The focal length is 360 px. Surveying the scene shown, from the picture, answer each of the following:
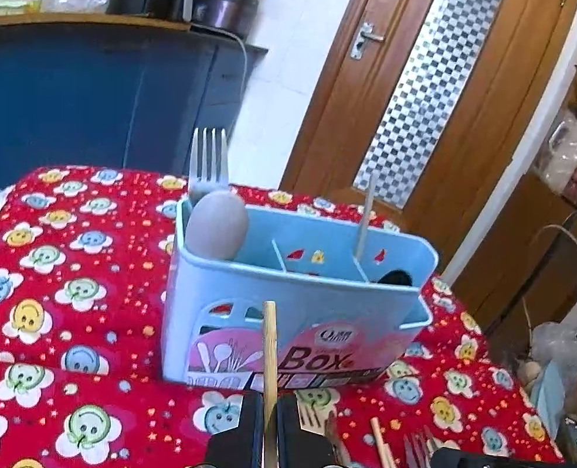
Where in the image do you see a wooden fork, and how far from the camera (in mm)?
(311, 418), 222 mm

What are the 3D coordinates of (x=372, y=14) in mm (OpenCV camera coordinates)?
(347, -932, 1283)

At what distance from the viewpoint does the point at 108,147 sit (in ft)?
2.746

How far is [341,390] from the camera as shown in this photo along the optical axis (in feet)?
0.847

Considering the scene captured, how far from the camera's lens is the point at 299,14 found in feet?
4.462

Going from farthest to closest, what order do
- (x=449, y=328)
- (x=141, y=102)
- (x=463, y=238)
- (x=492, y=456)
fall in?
(x=463, y=238) > (x=141, y=102) > (x=449, y=328) > (x=492, y=456)

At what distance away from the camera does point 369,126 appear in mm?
1481

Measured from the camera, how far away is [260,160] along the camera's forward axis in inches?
65.86

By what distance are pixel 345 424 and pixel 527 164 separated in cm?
146.0

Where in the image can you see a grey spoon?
[217, 225]

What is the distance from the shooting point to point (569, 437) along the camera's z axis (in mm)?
340

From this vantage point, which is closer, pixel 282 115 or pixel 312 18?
pixel 312 18

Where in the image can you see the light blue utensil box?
[299,283]

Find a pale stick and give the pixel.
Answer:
(365, 219)

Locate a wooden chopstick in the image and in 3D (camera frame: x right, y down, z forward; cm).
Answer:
(270, 354), at (-0.6, 4.2, 12.2)

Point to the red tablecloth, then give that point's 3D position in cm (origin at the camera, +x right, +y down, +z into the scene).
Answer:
(47, 377), at (-15.5, 8.4, 18.0)

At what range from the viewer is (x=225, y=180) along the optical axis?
0.700 feet

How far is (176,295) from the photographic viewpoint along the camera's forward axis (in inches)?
7.33

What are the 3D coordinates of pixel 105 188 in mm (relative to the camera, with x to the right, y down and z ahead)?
(-220, -64, 402)

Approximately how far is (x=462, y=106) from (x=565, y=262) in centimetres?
83.6

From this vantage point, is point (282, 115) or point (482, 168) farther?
point (282, 115)

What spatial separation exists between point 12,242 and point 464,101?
154.9cm

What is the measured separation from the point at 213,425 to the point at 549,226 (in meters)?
1.116
